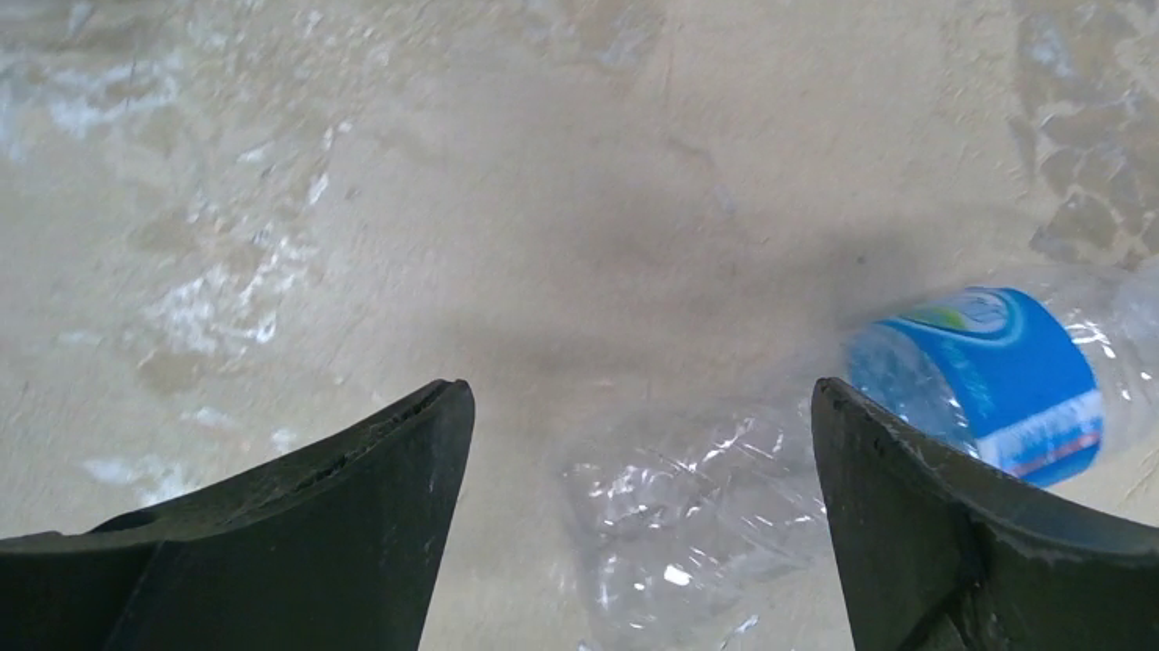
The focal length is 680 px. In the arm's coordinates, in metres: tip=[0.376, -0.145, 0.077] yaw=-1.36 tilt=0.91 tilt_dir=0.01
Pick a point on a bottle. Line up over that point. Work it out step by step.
Bottle: pixel (1036, 365)
Going straight down, the gripper lands at: (600, 367)
Error right in the image ≈ 0.106 m
Error up in the image ≈ 0.004 m
Image right, in the arm's axes = (cos(yaw), sin(yaw)) = (cos(-1.36), sin(-1.36)) = (0.209, -0.978)
Image up, in the arm's axes = (-sin(yaw), cos(yaw)) = (0.978, 0.209)
Move = error right × image right + error up × image up = 0.106 × (0.209, -0.978) + 0.004 × (0.978, 0.209) = (0.026, -0.103) m
Goal = tip + move = (0.376, -0.145) + (0.026, -0.103) = (0.402, -0.248) m
Distance to move = √(0.026² + (-0.103)²) = 0.106 m
Lined up before the move (within 0.02 m)? 0.106 ≥ 0.02, so no
